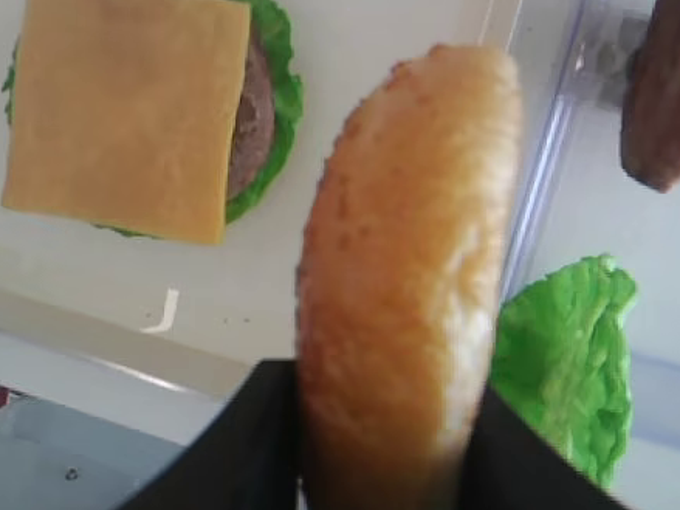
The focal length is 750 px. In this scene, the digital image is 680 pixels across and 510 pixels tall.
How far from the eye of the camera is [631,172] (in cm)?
23.9

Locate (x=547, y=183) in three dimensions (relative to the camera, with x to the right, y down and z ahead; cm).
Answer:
(8.4, -2.9, 30.2)

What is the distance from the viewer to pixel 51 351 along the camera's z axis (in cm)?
33.7

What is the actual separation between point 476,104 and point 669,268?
233mm

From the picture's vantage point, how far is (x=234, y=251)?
0.330 metres

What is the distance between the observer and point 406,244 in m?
0.089

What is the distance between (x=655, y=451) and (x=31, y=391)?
273 mm

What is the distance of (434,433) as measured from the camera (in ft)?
0.296

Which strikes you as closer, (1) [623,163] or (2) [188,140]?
(1) [623,163]

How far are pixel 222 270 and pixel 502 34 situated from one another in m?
0.153

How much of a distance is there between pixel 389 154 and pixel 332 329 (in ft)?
0.077

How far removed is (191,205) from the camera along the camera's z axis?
0.907 ft

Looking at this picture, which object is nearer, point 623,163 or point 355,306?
point 355,306

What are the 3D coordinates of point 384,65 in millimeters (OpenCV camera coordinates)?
(18, -77, 307)

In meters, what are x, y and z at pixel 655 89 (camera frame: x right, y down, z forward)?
(0.097, -0.051, 0.229)

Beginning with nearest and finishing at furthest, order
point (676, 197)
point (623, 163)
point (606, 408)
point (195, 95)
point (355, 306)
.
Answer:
point (355, 306)
point (606, 408)
point (623, 163)
point (195, 95)
point (676, 197)

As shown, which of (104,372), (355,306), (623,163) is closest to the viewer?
(355,306)

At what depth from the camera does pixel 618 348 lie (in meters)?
0.226

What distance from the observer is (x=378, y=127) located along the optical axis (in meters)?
0.101

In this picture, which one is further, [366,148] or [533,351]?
[533,351]

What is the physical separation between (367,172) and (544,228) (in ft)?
0.730

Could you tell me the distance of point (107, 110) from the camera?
279mm

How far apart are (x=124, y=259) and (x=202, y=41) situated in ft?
0.378
